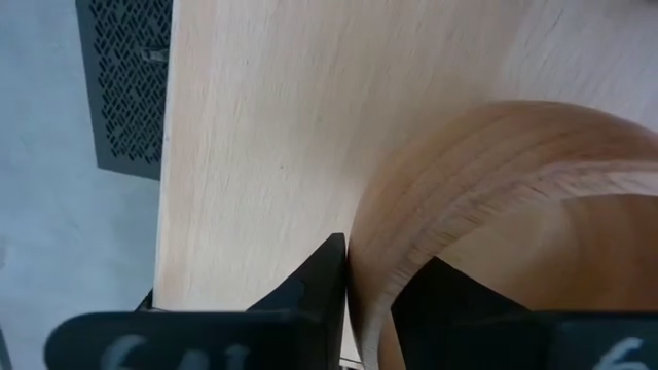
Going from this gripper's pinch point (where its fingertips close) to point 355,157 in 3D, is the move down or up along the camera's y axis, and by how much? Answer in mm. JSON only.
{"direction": "up", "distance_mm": 31}

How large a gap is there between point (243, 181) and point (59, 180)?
141.0 cm

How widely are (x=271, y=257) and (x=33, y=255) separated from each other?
5.589 feet

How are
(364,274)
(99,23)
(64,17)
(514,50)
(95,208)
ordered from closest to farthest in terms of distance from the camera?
(364,274)
(514,50)
(99,23)
(64,17)
(95,208)

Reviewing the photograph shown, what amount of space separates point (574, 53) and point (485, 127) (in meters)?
0.063

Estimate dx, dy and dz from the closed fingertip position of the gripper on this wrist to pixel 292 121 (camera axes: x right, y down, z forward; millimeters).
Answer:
(-25, -44, 18)

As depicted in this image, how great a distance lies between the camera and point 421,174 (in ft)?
0.261

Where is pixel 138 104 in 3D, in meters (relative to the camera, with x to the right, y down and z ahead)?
(-0.317, -0.137, 0.540)

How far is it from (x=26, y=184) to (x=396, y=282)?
1602mm

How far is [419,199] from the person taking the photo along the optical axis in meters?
0.075

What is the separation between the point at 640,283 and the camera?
0.110m

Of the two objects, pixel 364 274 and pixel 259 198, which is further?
pixel 259 198

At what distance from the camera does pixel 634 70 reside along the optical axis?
4.35 inches

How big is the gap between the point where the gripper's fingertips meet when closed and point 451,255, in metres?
0.046

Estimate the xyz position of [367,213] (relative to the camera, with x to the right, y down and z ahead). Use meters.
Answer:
(0.010, 0.007, 0.091)

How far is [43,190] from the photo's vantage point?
1208 mm

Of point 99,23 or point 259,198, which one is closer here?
point 259,198

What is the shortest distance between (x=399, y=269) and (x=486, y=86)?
8.1 cm

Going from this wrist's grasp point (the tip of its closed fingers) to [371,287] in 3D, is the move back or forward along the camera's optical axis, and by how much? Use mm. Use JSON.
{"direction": "back", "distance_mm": 32}

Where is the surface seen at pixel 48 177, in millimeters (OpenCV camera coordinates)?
(-1017, -40, 1182)

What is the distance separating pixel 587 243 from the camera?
122mm

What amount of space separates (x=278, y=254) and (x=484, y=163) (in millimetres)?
106

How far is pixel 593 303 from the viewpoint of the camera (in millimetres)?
119

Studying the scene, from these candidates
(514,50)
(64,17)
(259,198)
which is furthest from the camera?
(64,17)

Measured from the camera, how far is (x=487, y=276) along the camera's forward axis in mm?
134

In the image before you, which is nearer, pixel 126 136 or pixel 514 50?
pixel 514 50

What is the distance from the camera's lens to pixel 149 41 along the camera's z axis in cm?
49.6
